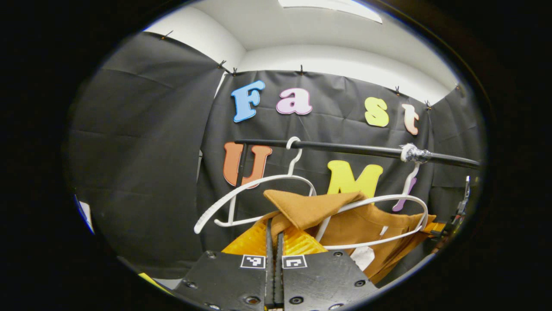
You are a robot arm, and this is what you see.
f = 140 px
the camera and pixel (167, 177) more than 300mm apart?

yep

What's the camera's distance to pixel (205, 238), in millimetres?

The camera is 742mm from pixel (205, 238).

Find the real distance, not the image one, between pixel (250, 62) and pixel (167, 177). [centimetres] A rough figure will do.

Looks like 192cm.

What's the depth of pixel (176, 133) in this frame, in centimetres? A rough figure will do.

Roughly 67cm from the viewpoint.

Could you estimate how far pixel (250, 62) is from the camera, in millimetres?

It's 1508mm away.

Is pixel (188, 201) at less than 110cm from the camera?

yep

